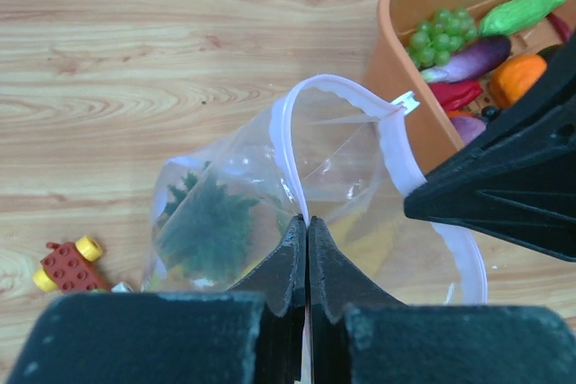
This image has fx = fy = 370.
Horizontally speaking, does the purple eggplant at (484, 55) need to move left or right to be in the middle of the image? Left.
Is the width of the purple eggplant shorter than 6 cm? Yes.
